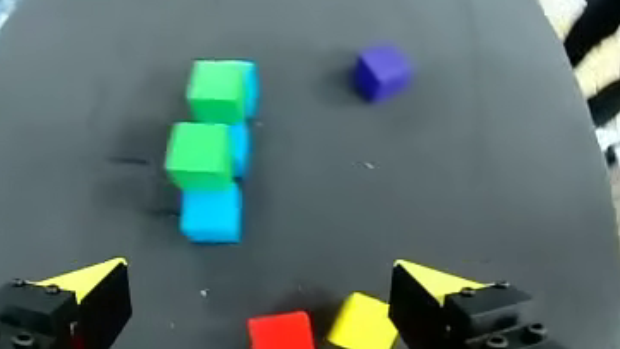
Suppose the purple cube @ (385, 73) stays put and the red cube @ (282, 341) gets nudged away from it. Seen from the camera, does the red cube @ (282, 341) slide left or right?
Left.

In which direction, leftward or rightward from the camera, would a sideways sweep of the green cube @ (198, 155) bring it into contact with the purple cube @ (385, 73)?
Rightward.

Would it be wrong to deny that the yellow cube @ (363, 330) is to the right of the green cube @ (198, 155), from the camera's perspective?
Yes.

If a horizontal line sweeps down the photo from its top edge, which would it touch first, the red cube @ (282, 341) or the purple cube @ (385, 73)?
The purple cube.

